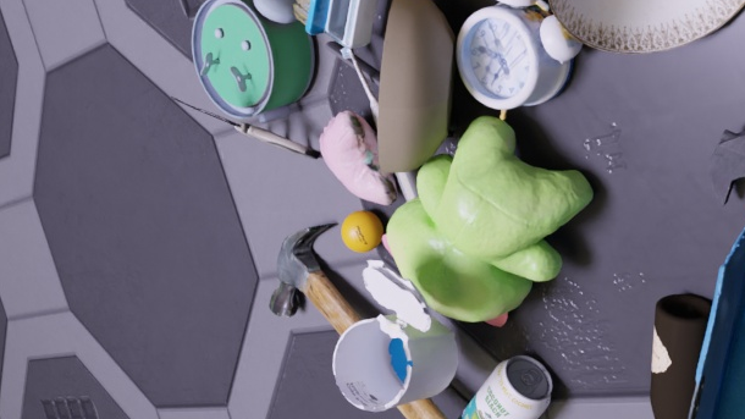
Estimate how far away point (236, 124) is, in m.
1.075
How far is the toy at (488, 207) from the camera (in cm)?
93.3
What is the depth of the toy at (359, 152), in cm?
104.8
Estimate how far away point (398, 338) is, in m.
0.885
